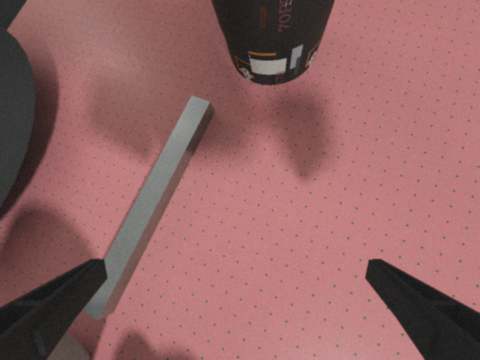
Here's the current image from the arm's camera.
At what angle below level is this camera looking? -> approx. 74°
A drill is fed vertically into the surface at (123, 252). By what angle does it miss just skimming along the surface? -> approx. 90°
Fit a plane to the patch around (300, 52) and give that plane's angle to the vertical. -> approx. 4°
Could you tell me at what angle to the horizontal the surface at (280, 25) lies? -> approx. 87°
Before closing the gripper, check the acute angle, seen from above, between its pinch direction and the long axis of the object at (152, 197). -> approx. 66°
